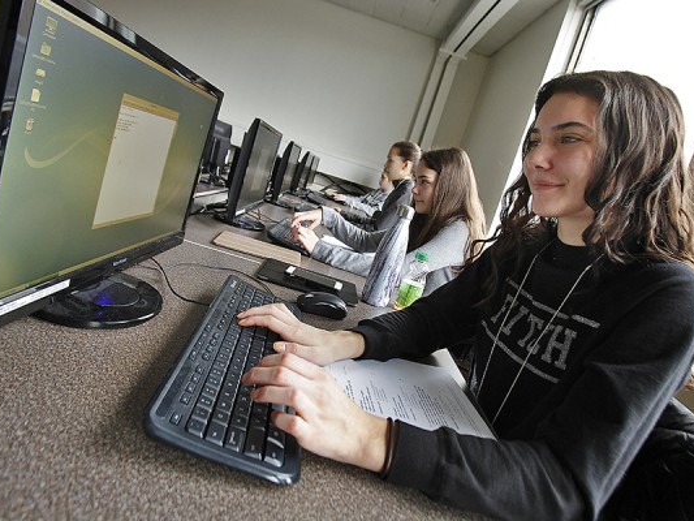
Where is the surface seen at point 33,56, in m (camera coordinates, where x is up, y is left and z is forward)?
(0.18, 0.28, 0.42)

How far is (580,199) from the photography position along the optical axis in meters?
0.83

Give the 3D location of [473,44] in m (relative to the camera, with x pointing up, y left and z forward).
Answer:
(2.27, -1.33, 4.79)

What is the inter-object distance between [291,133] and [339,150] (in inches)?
24.3

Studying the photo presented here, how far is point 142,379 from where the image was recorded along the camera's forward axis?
21.8 inches

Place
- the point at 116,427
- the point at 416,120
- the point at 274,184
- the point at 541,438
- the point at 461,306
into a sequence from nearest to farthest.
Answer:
1. the point at 116,427
2. the point at 541,438
3. the point at 461,306
4. the point at 274,184
5. the point at 416,120

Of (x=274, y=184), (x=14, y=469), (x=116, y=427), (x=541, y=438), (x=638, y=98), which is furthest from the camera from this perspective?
(x=274, y=184)

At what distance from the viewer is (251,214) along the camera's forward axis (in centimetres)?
224

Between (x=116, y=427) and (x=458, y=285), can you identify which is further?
(x=458, y=285)

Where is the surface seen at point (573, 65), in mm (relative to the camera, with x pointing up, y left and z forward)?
(1471, -1713, 3416)

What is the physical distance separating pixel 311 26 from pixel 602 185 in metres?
5.28

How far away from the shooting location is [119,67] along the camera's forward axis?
0.56 m

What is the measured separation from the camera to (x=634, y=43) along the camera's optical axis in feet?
9.68

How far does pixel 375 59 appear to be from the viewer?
211 inches

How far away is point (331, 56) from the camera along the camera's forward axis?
17.6 feet

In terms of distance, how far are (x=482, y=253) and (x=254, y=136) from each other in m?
0.91

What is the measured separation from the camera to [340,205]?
4.57m

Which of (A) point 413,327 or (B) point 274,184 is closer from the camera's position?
(A) point 413,327

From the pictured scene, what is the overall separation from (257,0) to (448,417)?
572 centimetres

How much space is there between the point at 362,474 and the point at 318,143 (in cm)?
534

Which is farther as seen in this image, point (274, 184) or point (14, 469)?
point (274, 184)

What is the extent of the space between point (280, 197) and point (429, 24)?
2.99 metres

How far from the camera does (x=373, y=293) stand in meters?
1.24
